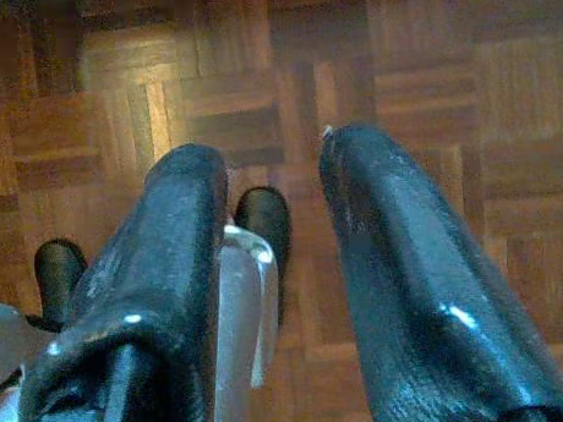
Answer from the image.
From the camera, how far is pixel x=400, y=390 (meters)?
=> 0.063 m.
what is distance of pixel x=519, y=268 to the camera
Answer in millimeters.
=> 697 mm.
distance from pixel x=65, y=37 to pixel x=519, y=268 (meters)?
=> 0.704 m.
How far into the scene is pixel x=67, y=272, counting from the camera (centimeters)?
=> 67.8 cm.
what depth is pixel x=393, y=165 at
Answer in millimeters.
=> 73 mm.
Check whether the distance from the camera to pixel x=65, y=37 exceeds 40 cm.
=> Yes.
